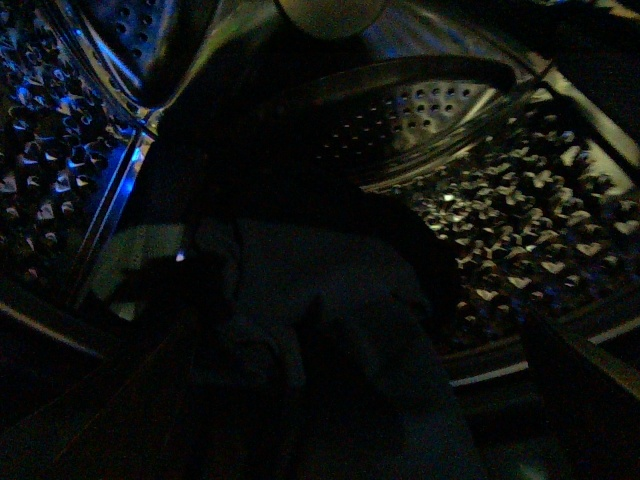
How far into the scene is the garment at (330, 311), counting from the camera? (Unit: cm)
25.8
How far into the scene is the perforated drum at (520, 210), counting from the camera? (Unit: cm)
40.2
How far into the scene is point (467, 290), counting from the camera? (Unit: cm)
35.9
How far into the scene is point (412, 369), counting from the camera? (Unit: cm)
22.2
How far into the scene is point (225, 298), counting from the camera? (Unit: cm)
26.2
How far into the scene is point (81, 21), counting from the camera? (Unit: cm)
36.9
